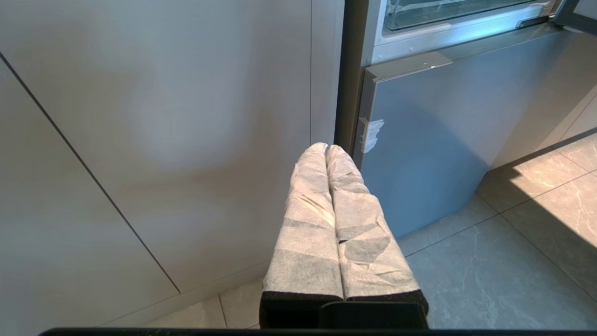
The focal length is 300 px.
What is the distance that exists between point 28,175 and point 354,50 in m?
0.653

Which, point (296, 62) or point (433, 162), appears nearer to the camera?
point (296, 62)

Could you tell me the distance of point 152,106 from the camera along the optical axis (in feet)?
1.785

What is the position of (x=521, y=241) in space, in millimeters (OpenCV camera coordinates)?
(915, 292, 1232)

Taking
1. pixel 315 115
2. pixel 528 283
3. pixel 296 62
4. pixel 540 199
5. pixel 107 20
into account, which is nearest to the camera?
pixel 107 20

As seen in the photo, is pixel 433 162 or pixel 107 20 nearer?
pixel 107 20

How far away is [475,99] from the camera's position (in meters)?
0.792

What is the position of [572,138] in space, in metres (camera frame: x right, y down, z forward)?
(1.470, -0.163, 1.615)

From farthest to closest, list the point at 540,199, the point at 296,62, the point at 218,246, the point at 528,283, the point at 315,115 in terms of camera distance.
the point at 540,199 > the point at 528,283 > the point at 218,246 > the point at 315,115 > the point at 296,62

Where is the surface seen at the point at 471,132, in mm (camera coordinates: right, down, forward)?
(518, -109, 898)

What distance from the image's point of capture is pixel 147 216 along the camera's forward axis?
723 mm

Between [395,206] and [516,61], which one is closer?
[516,61]

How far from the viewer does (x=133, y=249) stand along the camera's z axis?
2.560ft

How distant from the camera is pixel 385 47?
64.9 cm

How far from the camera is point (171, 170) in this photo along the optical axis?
0.657 meters

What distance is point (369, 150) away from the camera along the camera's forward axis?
0.752m

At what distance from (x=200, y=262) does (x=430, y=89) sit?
798 mm

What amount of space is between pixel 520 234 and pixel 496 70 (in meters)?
0.841

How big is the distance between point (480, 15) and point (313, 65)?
16.86 inches

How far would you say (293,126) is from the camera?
716mm

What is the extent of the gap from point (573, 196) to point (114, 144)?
178.6 cm

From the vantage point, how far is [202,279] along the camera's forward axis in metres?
1.017

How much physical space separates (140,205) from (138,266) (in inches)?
9.73
